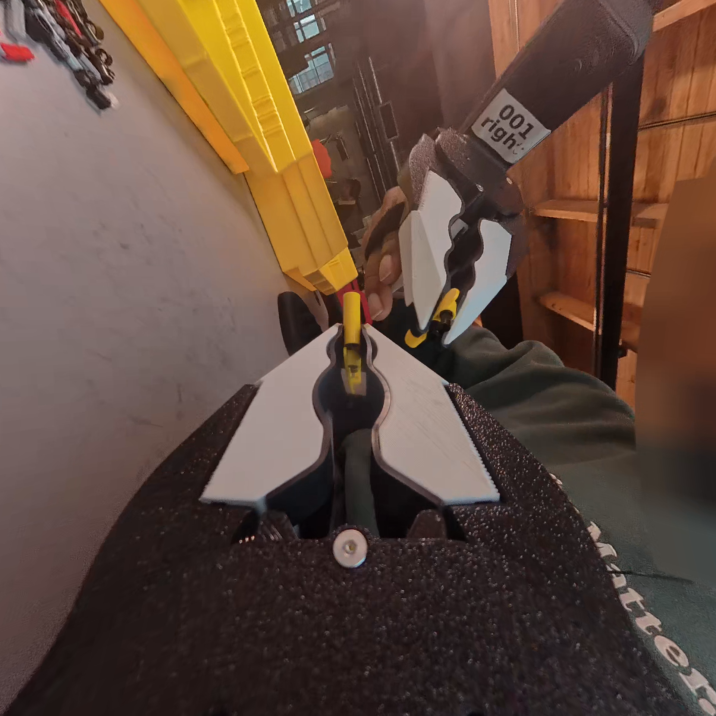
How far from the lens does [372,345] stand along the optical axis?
0.385ft

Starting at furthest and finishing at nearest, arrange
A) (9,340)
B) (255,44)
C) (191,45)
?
1. (255,44)
2. (191,45)
3. (9,340)

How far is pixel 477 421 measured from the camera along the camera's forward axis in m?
0.083

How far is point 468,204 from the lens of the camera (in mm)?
191

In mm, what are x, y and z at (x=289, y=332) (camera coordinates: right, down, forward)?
(-74, -28, 325)

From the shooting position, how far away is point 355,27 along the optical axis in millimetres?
3840

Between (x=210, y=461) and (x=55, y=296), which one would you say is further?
(x=55, y=296)

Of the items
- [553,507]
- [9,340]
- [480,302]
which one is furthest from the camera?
[480,302]

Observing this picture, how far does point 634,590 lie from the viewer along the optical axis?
7.21 inches

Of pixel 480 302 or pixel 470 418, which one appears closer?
pixel 470 418

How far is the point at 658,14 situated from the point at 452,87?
2.017 meters

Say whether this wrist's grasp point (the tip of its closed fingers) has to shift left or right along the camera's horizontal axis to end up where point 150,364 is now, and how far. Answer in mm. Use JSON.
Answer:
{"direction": "left", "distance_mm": 89}

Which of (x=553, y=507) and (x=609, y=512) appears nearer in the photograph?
(x=553, y=507)

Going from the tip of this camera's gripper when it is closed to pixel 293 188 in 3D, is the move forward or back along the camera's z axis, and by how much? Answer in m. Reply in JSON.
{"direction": "forward", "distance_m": 0.262}

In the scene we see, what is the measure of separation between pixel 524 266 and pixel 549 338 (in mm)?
1180

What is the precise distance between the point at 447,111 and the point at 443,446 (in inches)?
186.26

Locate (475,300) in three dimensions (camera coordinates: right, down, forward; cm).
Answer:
(5.8, -2.9, 15.0)

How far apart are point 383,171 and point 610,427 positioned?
534.1 cm

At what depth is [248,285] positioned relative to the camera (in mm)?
286

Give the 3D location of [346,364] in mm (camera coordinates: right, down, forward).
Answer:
(-5, 3, 136)

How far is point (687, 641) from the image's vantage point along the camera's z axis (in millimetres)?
161

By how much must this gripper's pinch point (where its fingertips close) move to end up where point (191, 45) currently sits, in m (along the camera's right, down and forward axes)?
(-0.124, -0.219, 0.072)

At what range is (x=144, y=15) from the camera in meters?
0.208

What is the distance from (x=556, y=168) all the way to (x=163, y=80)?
434.9cm

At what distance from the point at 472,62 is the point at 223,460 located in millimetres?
4813

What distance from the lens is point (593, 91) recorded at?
0.510 ft

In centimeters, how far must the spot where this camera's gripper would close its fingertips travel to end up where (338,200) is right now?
518.1
